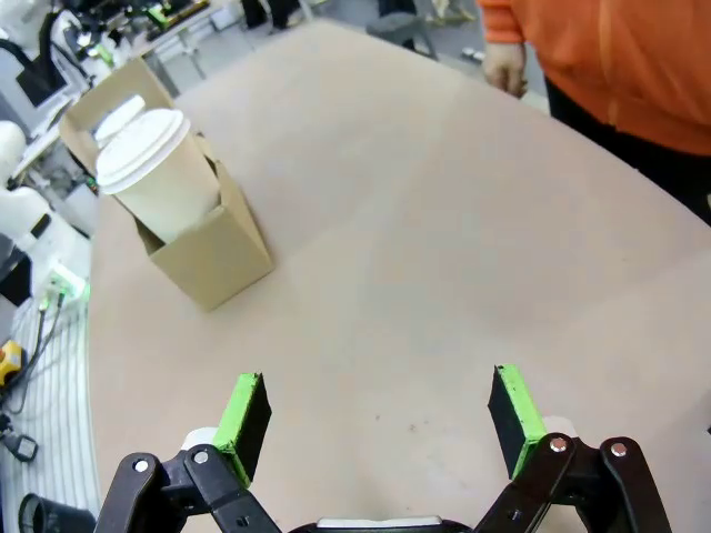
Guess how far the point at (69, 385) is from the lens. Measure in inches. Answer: Approximately 23.6 inches.
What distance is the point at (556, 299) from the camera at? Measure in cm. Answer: It's 27.4 centimetres away.
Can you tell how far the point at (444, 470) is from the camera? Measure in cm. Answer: Roughly 23.4 centimetres from the viewpoint.
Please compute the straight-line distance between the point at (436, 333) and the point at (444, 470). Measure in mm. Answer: Close to 100 millimetres.
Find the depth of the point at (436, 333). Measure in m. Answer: That's 0.292 metres.
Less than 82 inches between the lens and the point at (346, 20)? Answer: nope
